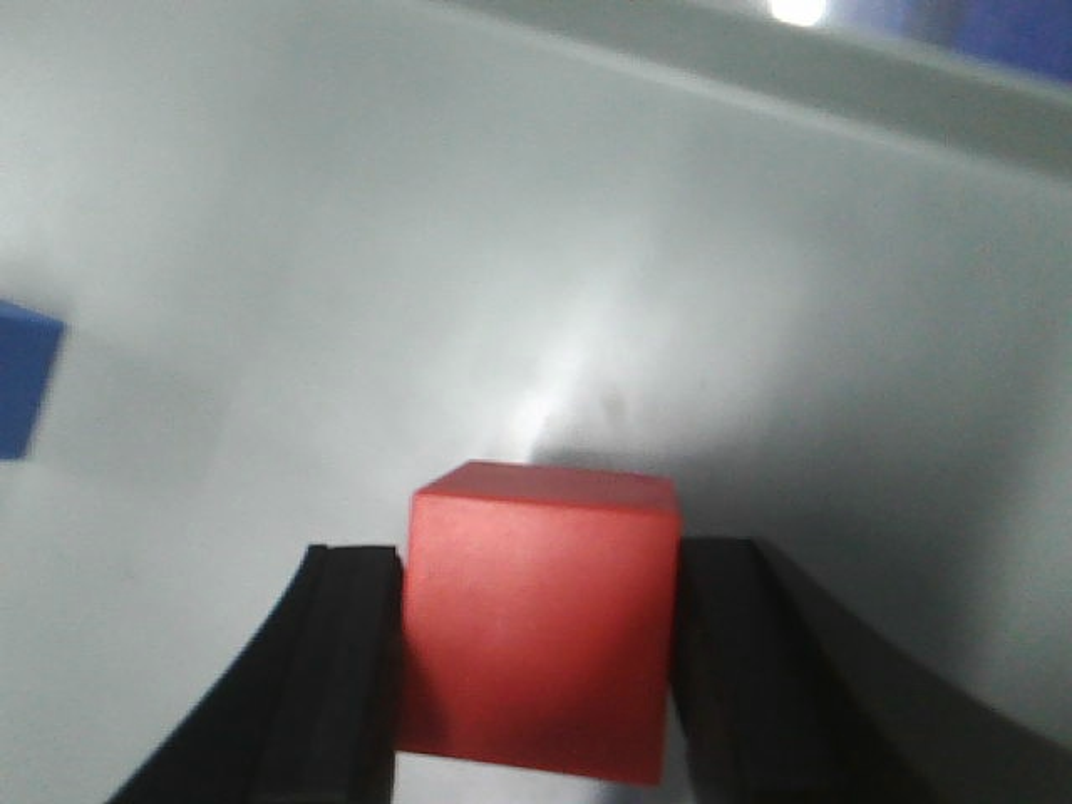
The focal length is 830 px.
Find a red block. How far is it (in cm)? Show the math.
Pixel: (541, 570)
Edges: (402, 610), (670, 631)
Apparent size = sqrt((670 - 402)^2 + (631 - 610)^2) = 269 px
True size: about 3.3 cm
Distance from the camera = focal length * true size / apparent size = 830 * 3.3 / 269 = 10.2 cm
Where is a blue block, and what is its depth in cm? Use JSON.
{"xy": [30, 335], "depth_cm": 20.1}
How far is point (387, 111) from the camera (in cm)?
20.0
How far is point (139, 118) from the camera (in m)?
0.218
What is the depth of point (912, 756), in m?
0.068
